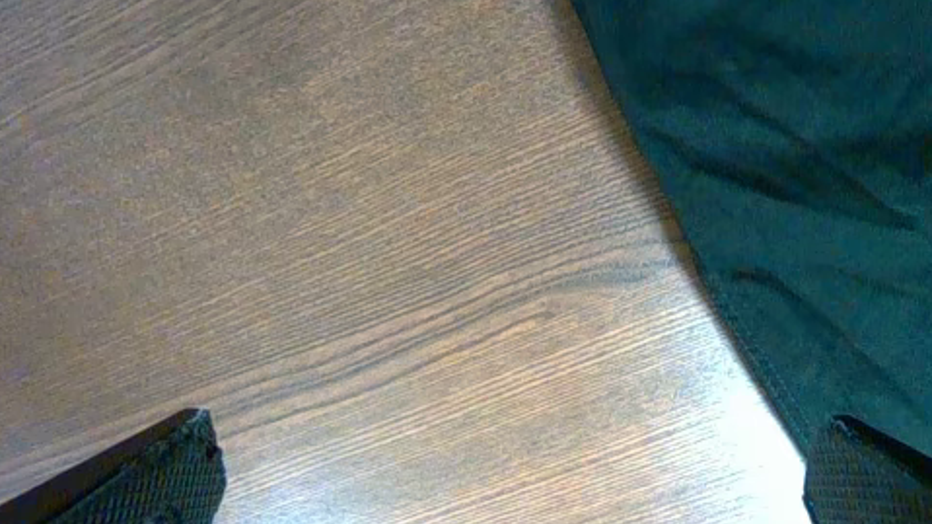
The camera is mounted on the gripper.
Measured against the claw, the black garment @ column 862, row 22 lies right.
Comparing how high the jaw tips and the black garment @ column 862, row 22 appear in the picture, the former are lower.
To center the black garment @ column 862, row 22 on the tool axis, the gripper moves 13.6 cm right and 3.7 cm up.
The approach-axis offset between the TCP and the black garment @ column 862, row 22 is 18.4 cm.
